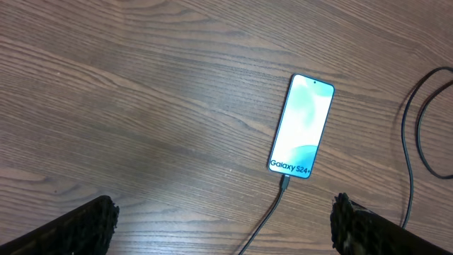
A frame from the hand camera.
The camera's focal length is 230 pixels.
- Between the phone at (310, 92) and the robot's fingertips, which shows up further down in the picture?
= the robot's fingertips
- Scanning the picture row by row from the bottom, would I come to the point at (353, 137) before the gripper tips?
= no
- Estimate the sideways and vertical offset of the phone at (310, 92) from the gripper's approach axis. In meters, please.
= right 0.131, then down 0.037
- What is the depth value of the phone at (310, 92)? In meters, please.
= 0.361
